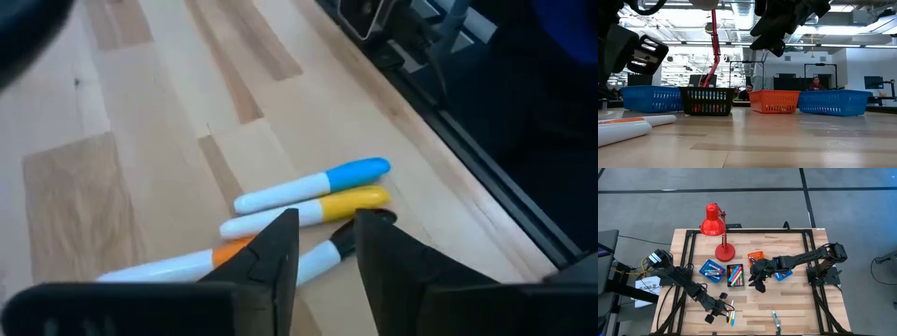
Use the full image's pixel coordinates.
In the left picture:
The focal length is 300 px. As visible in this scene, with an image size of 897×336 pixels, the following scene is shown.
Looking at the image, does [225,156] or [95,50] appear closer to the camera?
[225,156]

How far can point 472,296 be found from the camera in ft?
0.149

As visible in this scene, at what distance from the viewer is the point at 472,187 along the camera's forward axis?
0.594 ft

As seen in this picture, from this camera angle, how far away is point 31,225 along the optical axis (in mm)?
145

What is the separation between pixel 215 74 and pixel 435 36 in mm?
150

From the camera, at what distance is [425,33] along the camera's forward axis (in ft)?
0.655

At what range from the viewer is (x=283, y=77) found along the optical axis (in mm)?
214

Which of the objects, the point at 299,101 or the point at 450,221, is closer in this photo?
the point at 450,221

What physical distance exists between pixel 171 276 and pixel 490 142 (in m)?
0.207

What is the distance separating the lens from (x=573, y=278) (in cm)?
14.9

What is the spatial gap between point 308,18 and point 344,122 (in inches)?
4.44

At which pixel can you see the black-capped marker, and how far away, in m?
[341, 244], 0.146 m

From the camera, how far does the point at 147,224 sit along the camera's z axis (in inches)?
5.95

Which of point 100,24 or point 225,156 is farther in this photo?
point 100,24

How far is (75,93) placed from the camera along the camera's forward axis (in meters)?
0.190

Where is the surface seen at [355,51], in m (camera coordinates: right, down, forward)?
(0.043, -0.094, 0.237)

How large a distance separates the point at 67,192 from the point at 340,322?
0.497ft

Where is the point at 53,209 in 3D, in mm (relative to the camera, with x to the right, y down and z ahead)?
(-124, 19, 151)
